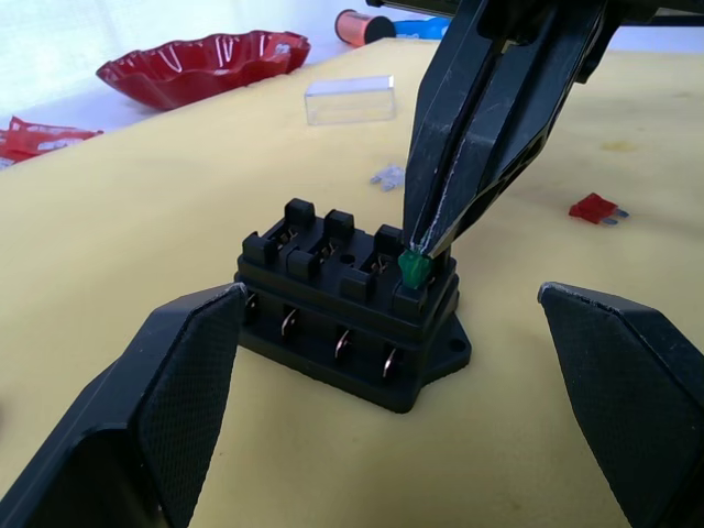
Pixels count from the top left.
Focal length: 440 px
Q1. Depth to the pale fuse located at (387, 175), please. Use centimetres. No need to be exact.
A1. That's 25 centimetres.

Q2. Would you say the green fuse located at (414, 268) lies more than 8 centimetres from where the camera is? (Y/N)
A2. Y

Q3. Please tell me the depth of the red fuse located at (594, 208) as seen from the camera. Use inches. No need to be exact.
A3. About 8 inches from the camera.

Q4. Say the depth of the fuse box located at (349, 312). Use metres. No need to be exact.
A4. Estimated at 0.13 metres.

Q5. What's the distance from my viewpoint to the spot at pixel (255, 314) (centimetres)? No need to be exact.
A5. The depth is 15 centimetres.

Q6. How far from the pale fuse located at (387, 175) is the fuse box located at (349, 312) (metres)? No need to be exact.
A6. That's roughly 0.14 metres.

